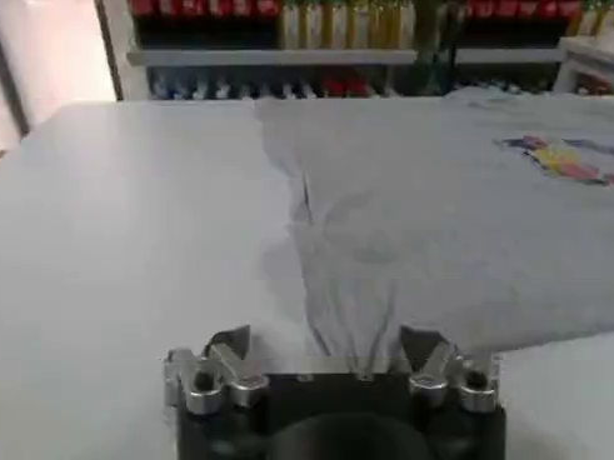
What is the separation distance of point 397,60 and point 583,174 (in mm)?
1038

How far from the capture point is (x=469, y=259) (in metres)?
0.299

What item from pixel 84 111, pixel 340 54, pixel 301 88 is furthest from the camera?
pixel 301 88

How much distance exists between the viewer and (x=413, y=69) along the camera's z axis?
140.0 cm

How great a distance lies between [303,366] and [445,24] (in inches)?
50.20

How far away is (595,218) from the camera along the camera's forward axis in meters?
0.357

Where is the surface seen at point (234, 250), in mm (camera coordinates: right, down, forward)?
(-53, 15, 304)

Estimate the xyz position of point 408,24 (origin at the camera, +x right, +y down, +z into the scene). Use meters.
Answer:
(0.319, -0.648, 1.306)

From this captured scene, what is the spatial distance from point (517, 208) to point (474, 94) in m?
0.372

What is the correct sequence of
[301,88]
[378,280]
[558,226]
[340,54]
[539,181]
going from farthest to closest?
[301,88]
[340,54]
[539,181]
[558,226]
[378,280]

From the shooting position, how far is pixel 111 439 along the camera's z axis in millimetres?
182

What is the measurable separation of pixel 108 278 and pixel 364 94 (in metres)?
1.249

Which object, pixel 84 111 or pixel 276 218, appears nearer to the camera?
pixel 276 218

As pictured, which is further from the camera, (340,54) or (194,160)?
(340,54)

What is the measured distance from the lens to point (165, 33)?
123.7 centimetres

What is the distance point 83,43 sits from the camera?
5.588 feet

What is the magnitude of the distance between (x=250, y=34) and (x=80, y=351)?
1252 mm

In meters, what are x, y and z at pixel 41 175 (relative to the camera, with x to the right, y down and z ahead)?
(-0.260, -0.053, 0.400)

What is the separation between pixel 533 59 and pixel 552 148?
1.131 meters

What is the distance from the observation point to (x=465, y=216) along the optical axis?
1.150 ft

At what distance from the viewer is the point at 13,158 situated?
0.434 meters

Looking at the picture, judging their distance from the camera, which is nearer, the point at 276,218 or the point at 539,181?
the point at 276,218

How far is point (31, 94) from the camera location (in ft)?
5.846
